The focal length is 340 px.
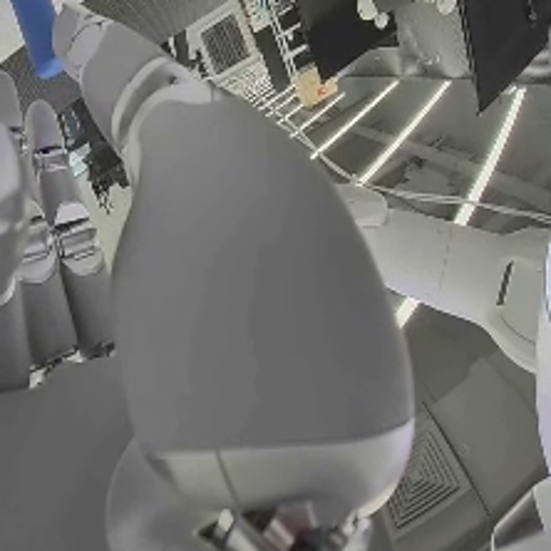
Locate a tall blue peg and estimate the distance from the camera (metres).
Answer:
(23, 6), 0.074 metres

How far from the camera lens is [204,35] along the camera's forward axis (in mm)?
2101

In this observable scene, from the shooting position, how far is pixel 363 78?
3.479m

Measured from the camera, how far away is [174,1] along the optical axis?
0.283 metres

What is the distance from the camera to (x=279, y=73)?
10.414 ft

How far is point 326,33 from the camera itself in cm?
241.0
